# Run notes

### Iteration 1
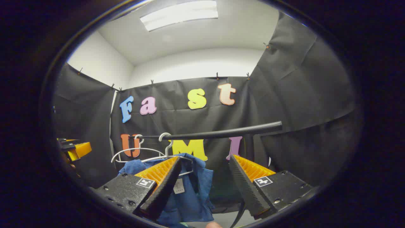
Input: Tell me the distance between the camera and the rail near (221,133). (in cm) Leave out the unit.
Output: 21
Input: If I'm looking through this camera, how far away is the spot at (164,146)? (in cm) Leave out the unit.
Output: 85
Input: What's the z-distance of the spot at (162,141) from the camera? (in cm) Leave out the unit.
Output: 87
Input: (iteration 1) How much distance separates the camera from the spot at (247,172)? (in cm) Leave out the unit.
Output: 9

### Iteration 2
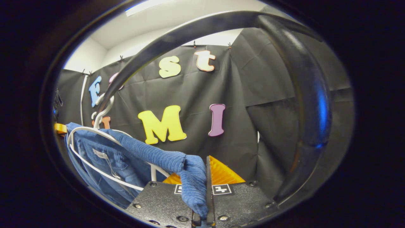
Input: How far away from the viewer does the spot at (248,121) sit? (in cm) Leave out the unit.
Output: 81
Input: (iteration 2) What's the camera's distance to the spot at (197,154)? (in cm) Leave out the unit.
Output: 73
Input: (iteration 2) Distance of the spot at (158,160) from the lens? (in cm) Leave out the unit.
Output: 11
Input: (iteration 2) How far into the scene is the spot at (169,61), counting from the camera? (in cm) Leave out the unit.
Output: 76
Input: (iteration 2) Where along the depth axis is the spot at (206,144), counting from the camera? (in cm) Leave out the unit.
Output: 75
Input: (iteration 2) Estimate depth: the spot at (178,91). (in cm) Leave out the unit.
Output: 75
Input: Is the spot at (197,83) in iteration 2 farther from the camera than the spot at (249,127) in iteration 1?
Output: Yes.
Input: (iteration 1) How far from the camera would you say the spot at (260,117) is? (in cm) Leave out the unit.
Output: 90
